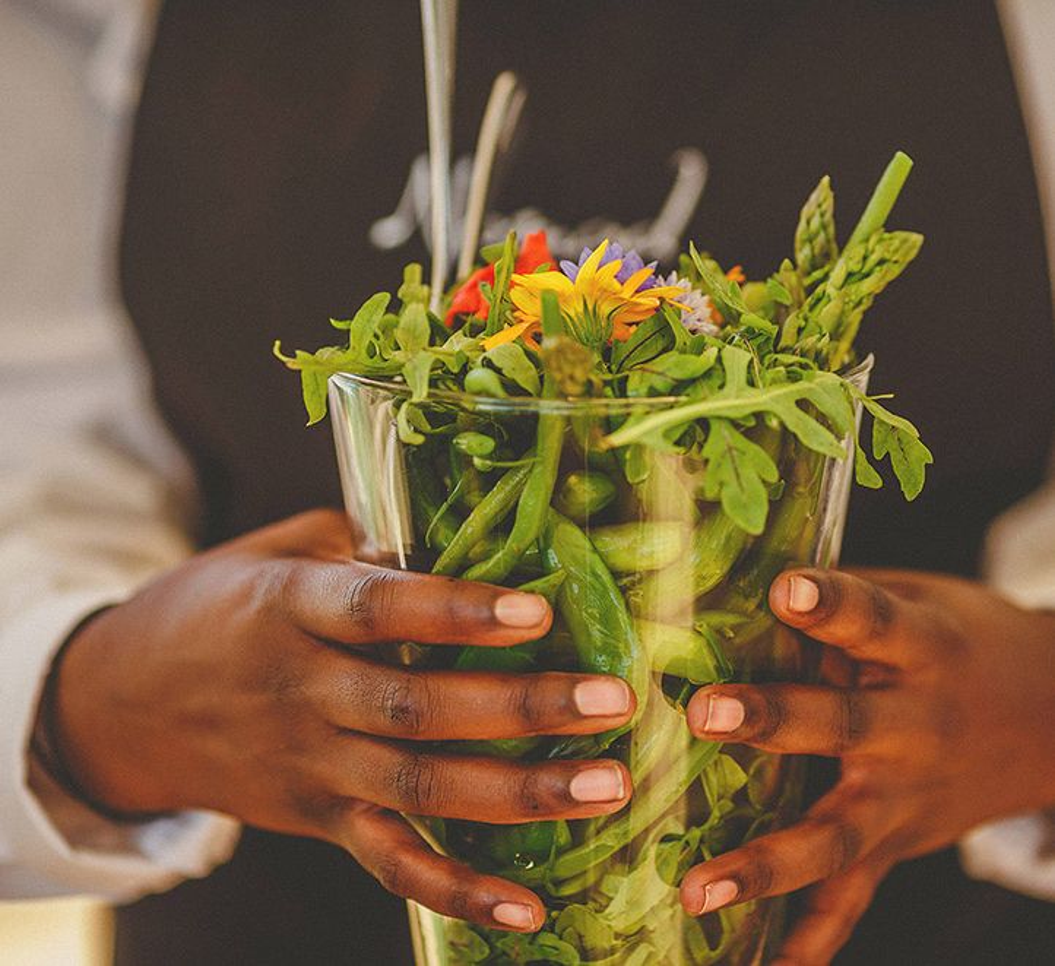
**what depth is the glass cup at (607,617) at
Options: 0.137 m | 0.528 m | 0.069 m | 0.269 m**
0.528 m

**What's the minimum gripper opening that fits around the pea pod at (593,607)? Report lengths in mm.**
18 mm.

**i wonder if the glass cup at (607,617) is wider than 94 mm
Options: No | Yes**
Yes

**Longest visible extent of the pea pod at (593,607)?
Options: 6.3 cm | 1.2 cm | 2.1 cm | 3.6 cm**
6.3 cm

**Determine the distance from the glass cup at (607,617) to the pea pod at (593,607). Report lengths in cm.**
0.5 cm.

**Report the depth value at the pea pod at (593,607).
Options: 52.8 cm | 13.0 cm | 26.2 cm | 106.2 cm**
52.8 cm

